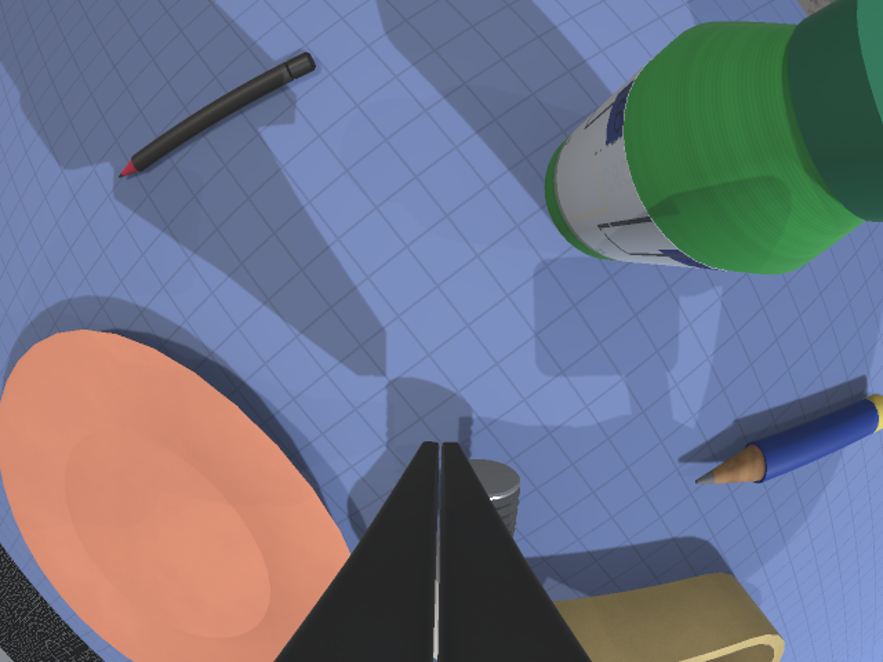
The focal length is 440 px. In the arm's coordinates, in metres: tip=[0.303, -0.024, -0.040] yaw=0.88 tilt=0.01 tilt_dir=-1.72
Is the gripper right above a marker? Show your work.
Marker: at (800, 444)
Going straight down, the gripper lands at: (442, 420)
Error right in the picture ≈ 0.153 m
Error up in the picture ≈ -0.010 m
Picture right, in the arm's axes = (cos(yaw), sin(yaw)) = (cos(0.88), sin(0.88)) = (0.637, 0.771)
Picture up, in the arm's axes = (-sin(yaw), cos(yaw)) = (-0.771, 0.637)
Move = error right × picture right + error up × picture up = 0.153 × (0.637, 0.771) + (-0.010) × (-0.771, 0.637) = (0.105, 0.112) m
Goal = tip + move = (0.303, -0.024) + (0.105, 0.112) = (0.408, 0.088) m
Distance to move = √(0.105² + 0.112²) = 0.154 m
Lined up (within 0.02 m)? 0.154 ≥ 0.02, so no
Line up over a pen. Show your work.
Pen: at (220, 111)
Going straight down, the gripper lands at: (442, 420)
Error right in the picture ≈ -0.082 m
Error up in the picture ≈ 0.113 m
Picture right, in the arm's axes = (cos(yaw), sin(yaw)) = (cos(0.88), sin(0.88)) = (0.637, 0.771)
Picture up, in the arm's axes = (-sin(yaw), cos(yaw)) = (-0.771, 0.637)
Move = error right × picture right + error up × picture up = -0.082 × (0.637, 0.771) + 0.113 × (-0.771, 0.637) = (-0.139, 0.009) m
Goal = tip + move = (0.303, -0.024) + (-0.139, 0.009) = (0.164, -0.015) m
Distance to move = √((-0.139)² + 0.009²) = 0.139 m
Already lined up (within 0.02 m)? 0.139 ≥ 0.02, so no
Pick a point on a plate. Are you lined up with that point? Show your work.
Plate: at (159, 504)
Going straight down, the gripper lands at: (442, 420)
Error right in the picture ≈ -0.129 m
Error up in the picture ≈ -0.050 m
Picture right, in the arm's axes = (cos(yaw), sin(yaw)) = (cos(0.88), sin(0.88)) = (0.637, 0.771)
Picture up, in the arm's axes = (-sin(yaw), cos(yaw)) = (-0.771, 0.637)
Move = error right × picture right + error up × picture up = -0.129 × (0.637, 0.771) + (-0.050) × (-0.771, 0.637) = (-0.044, -0.131) m
Goal = tip + move = (0.303, -0.024) + (-0.044, -0.131) = (0.259, -0.155) m
Distance to move = √((-0.044)² + (-0.131)²) = 0.138 m
Lined up (within 0.02 m)? 0.138 ≥ 0.02, so no
